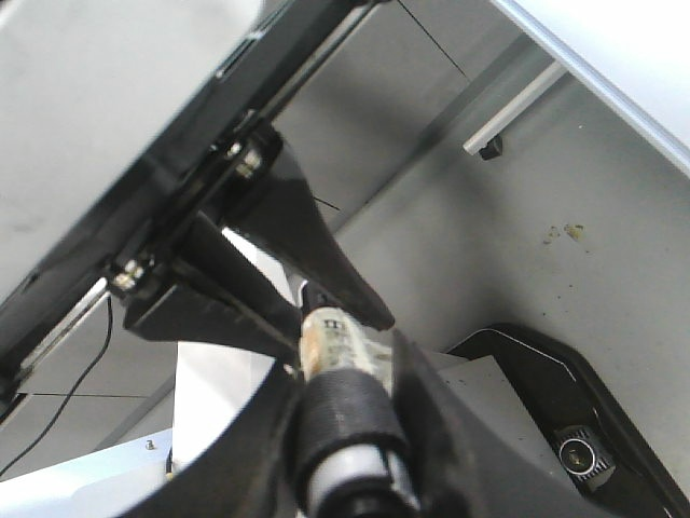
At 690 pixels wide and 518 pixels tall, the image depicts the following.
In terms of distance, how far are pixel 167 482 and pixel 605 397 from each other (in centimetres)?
91.5

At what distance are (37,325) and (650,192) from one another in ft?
3.202

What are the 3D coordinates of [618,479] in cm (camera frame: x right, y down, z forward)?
(39.6, 33.4, 76.7)

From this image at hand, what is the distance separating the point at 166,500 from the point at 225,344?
0.089 meters

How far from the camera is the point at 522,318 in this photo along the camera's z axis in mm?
979

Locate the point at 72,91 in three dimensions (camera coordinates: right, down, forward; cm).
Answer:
(-3.0, -1.8, 6.0)

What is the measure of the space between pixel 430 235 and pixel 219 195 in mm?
1011

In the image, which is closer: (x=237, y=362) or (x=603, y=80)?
(x=603, y=80)

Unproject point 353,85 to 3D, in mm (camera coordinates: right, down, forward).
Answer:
(21, -285, 946)

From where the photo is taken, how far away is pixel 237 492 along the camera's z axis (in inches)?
2.55

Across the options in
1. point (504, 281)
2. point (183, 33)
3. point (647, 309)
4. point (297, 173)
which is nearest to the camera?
point (183, 33)

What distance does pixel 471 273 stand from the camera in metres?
1.058

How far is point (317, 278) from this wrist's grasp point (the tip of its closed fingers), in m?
0.049

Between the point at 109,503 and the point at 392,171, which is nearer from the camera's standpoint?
the point at 109,503

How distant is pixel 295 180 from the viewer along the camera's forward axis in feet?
0.468

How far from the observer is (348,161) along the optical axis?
1.098 metres

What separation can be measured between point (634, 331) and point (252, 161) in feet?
2.958

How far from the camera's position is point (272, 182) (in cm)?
14.1

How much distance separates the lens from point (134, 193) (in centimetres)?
11.4

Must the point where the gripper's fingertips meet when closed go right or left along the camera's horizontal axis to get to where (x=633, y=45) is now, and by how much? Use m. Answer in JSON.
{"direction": "right", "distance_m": 0.184}

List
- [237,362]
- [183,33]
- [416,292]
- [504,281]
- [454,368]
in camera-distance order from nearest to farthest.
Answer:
[183,33] → [237,362] → [454,368] → [504,281] → [416,292]

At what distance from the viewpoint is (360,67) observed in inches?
36.26

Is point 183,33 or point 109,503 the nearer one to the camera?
point 183,33

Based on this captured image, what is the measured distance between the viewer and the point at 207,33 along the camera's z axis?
6.5cm

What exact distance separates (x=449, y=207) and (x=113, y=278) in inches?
40.44

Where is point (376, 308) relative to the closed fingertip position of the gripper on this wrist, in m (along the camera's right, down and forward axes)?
(0.009, -0.012, 0.058)

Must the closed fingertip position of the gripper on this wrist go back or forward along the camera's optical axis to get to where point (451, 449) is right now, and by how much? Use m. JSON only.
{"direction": "back", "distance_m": 0.042}
